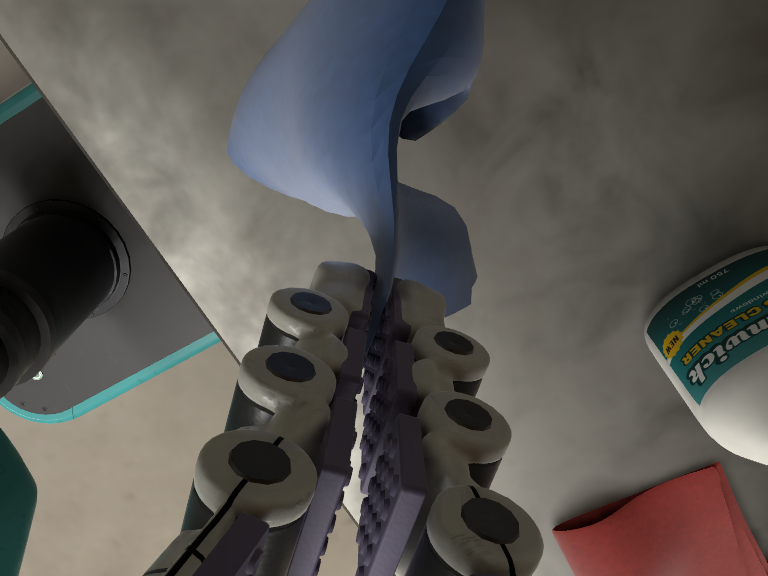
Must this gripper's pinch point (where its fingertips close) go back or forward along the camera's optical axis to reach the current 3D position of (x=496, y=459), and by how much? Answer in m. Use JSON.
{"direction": "back", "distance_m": 0.038}

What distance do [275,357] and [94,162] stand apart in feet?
1.223

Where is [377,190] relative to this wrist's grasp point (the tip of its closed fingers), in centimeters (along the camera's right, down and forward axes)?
(0.2, -3.3, 0.2)

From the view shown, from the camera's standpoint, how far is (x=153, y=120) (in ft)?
1.406

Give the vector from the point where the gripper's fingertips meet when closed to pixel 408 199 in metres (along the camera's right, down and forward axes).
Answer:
(0.010, -0.037, 0.045)

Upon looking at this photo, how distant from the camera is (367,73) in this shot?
163 mm

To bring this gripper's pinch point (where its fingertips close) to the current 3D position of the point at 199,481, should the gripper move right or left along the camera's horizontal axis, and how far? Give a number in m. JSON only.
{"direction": "left", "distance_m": 0.018}

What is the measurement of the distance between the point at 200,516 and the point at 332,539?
164.9cm

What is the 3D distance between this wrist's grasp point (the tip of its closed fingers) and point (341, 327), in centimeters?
1.9

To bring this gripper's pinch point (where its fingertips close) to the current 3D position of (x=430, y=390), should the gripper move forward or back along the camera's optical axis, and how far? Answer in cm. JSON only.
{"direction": "back", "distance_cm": 2.9}

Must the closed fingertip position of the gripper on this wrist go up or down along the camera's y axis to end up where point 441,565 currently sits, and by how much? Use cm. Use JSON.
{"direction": "down", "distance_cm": 2.1}

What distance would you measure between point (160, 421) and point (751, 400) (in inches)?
53.40

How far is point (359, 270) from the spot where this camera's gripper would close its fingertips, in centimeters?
1.8

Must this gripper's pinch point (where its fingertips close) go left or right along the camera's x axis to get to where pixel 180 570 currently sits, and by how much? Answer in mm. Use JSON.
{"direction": "left", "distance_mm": 17}

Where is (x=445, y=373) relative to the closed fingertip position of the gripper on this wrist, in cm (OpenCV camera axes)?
(1.4, 0.2, -2.0)

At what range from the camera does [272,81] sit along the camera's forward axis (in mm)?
228

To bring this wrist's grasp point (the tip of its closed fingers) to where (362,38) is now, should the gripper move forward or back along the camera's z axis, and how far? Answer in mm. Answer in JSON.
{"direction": "forward", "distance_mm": 22}

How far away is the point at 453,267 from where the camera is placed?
21.4 centimetres

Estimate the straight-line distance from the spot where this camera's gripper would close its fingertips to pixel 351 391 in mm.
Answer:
32

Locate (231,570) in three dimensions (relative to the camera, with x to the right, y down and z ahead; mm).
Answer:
(-16, 29, 75)
